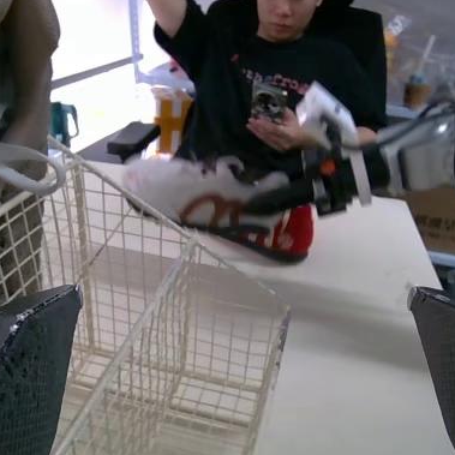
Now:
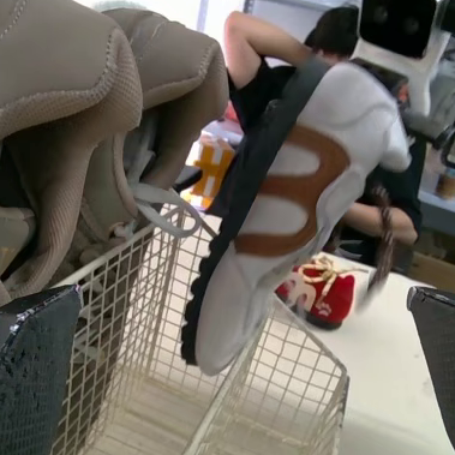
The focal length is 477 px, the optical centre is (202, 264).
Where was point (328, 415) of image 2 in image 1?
[270, 356]
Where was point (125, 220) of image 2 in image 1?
out of view
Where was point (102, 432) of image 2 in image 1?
hidden
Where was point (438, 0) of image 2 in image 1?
out of view
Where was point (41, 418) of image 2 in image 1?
on the gripper
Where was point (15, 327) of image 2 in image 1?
on the gripper
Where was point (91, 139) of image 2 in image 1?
out of view
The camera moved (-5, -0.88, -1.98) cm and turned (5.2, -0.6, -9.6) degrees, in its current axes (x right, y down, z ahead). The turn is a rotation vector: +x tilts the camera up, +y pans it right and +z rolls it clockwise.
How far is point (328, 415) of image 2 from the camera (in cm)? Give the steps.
Same point in image 1: (270, 356)
Lens distortion: small
Corrected for the turn = (270, 356) rotated by (-5.2, 0.6, 9.6) degrees = (256, 413)
Disparity in x = 256 - 328 = -72 px
Pixels from centre = 256 - 202 = 54 px
Depth = (focal length * move right - pixels from centre * move ahead) / disparity = (477 * (-5) - 54 * (-1.98)) / (-72) = (-2385 - (-106.92)) / (-72) = -2278.08 / (-72) = 31.6 cm
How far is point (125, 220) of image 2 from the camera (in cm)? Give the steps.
Same point in image 1: out of view, so can't triangulate
Depth ≈ 21.9 cm
